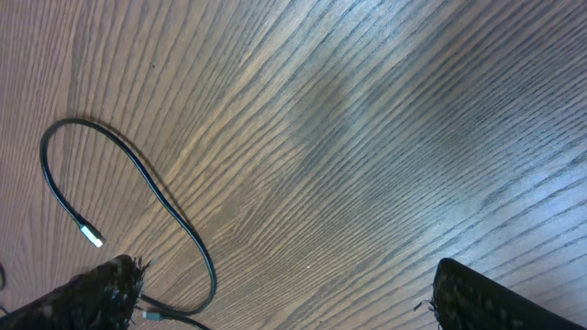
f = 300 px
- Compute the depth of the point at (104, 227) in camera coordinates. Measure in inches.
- About 13.0 inches.
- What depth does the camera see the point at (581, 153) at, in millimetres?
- About 154 millimetres.
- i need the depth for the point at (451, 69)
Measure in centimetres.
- About 15.7 centimetres.
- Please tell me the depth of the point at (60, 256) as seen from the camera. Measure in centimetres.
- About 39.3 centimetres.
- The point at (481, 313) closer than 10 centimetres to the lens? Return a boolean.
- True
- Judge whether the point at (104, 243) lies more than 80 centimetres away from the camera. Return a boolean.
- False
